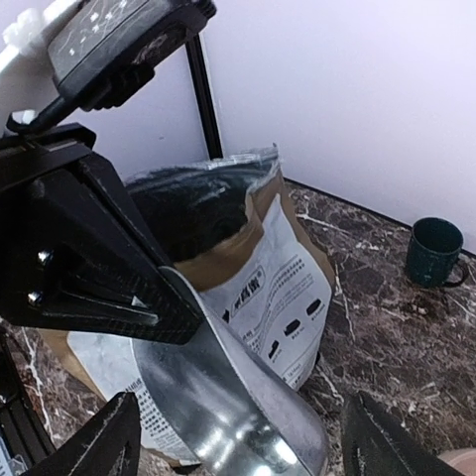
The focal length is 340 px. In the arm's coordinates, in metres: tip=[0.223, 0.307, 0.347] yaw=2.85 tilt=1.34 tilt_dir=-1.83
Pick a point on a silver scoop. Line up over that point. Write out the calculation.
Silver scoop: pixel (245, 423)
Spot straight below the gripper: (256, 448)
Error right in the image: about -0.004 m
Error up in the image: about 0.010 m
Image right, in the arm's axes = (cos(yaw), sin(yaw)) = (cos(2.85), sin(2.85)) = (-0.958, 0.287)
Image up, in the arm's axes = (-sin(yaw), cos(yaw)) = (-0.287, -0.958)
Move = error right * image right + error up * image up = -0.004 * (-0.958, 0.287) + 0.010 * (-0.287, -0.958) = (0.001, -0.011) m
Target = tip + move = (0.223, 0.307) + (0.001, -0.011) = (0.224, 0.296) m
Length of the move = sqrt(0.001^2 + (-0.011)^2) = 0.011 m
Already lined up (within 0.02 m)? 0.011 < 0.02, so yes
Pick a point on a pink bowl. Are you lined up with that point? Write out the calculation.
Pink bowl: pixel (470, 461)
Spot straight below the gripper: (256, 448)
Error right in the image: about 0.216 m
Error up in the image: about 0.006 m, after correcting for the viewing angle (in raw pixels, the point is below the landing spot)
Image right, in the arm's axes = (cos(yaw), sin(yaw)) = (cos(2.85), sin(2.85)) = (-0.958, 0.287)
Image up, in the arm's axes = (-sin(yaw), cos(yaw)) = (-0.287, -0.958)
Move = error right * image right + error up * image up = 0.216 * (-0.958, 0.287) + 0.006 * (-0.287, -0.958) = (-0.209, 0.056) m
Target = tip + move = (0.223, 0.307) + (-0.209, 0.056) = (0.014, 0.363) m
Length of the move = sqrt((-0.209)^2 + 0.056^2) = 0.216 m
Lined up (within 0.02 m)? 0.216 >= 0.02, so no
